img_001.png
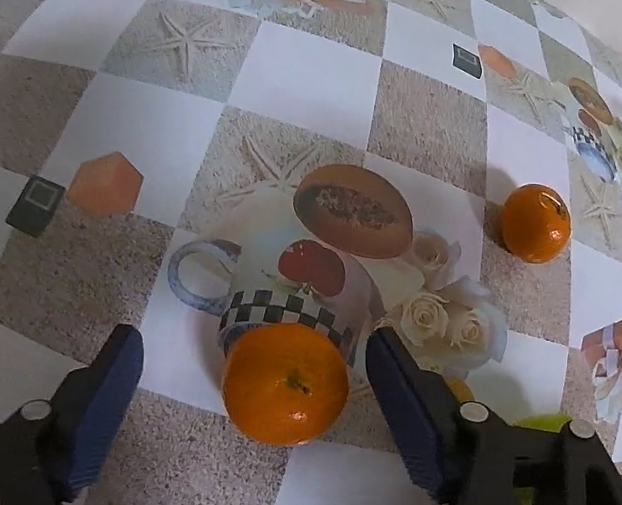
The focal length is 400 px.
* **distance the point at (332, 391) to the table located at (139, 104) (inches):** 5.5
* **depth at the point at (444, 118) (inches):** 7.6
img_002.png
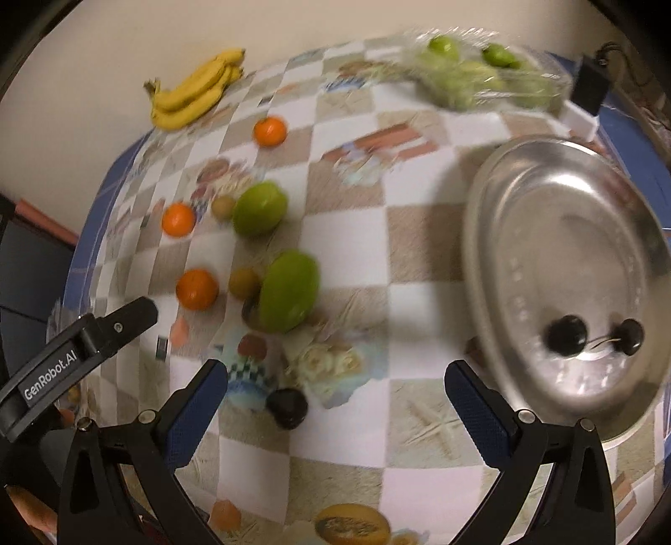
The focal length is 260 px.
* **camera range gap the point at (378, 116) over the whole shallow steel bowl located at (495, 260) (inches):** 2.7
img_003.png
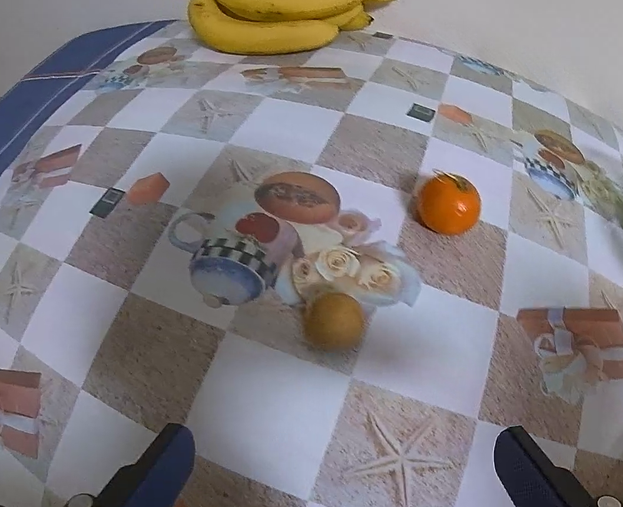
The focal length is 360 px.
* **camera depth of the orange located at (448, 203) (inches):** 7.2
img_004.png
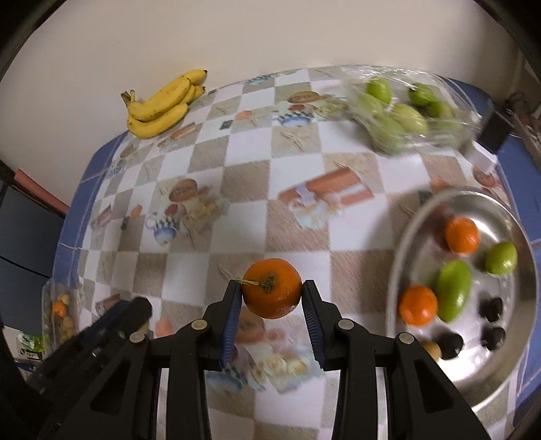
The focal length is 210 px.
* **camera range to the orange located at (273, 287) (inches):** 4.2
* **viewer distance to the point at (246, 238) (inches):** 8.8
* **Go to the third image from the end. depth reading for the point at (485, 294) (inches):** 4.9
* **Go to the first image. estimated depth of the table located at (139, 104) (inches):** 6.2
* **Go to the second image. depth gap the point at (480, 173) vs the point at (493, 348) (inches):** 1.0
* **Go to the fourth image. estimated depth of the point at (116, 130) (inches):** 18.1
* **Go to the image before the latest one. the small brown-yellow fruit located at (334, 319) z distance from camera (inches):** 6.1
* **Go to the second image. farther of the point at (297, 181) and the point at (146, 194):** point at (146, 194)
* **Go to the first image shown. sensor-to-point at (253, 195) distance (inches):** 6.2
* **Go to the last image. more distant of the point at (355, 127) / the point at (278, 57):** point at (278, 57)
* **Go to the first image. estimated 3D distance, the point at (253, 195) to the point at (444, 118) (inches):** 4.3
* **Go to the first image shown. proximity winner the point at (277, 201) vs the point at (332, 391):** point at (332, 391)
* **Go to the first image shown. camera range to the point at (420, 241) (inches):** 6.6
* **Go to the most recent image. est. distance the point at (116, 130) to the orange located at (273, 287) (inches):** 27.3
